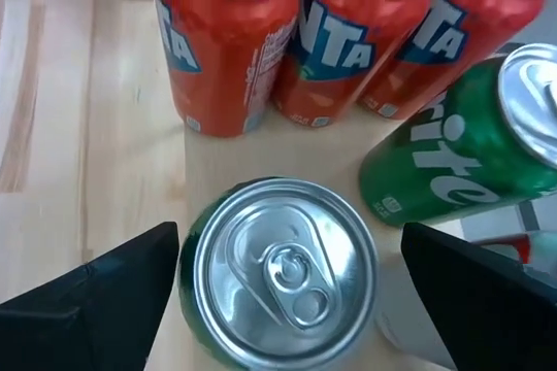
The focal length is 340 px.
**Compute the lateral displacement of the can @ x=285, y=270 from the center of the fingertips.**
0.5 cm left.

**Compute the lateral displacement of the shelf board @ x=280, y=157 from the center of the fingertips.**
0.2 cm left.

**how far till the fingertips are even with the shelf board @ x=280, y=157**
13.1 cm.

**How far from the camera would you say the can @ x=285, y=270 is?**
9.3 cm.

